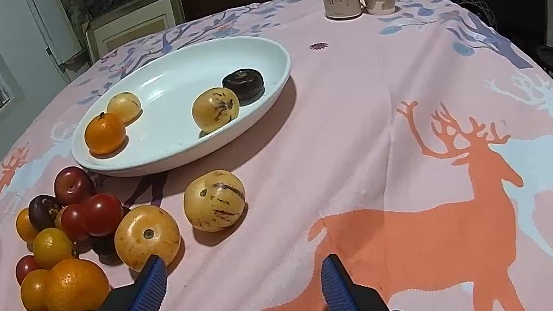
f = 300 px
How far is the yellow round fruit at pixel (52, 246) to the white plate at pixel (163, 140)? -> About 14.7 centimeters.
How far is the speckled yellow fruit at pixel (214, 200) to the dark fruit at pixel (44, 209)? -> About 17.3 centimeters.
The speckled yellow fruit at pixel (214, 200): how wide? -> About 4.0 centimeters.
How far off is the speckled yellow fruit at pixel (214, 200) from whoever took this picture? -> About 17.8 centimeters.
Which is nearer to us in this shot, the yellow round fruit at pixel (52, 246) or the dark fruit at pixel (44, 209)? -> The yellow round fruit.
